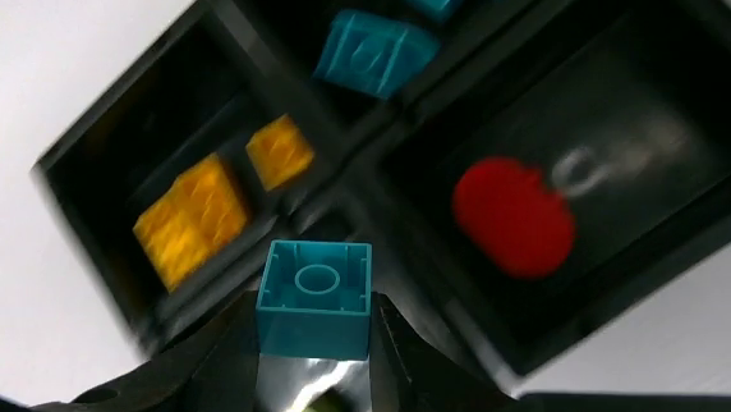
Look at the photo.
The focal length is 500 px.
To reach the black four-compartment container tray at pixel column 106, row 163 from the image centre, should the gripper move away from or towards the image's left edge?
Answer: towards
With x growing to the right, is centre_x minus the black four-compartment container tray at pixel column 106, row 163's x greater than zero?
Answer: yes
